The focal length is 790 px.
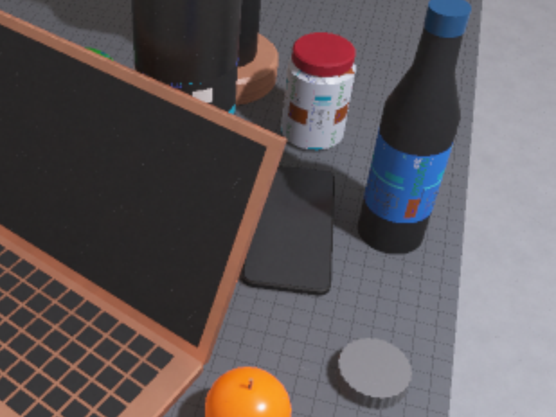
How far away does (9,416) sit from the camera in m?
0.55

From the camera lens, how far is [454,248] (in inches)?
29.08

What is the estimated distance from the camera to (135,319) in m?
0.63

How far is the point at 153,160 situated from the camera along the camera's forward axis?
0.59 meters

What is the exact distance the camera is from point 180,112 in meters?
0.58

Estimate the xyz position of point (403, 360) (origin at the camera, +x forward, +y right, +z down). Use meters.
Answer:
(0.623, 0.095, 0.117)

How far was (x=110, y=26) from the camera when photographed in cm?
97.4

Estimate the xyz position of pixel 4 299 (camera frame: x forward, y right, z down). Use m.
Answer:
(0.630, -0.227, 0.076)

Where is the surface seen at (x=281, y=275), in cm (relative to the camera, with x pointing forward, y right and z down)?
(68.4, 0.2, 5.8)

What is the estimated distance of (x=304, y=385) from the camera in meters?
0.61

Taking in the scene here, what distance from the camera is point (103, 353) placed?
23.69 inches

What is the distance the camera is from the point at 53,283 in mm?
648
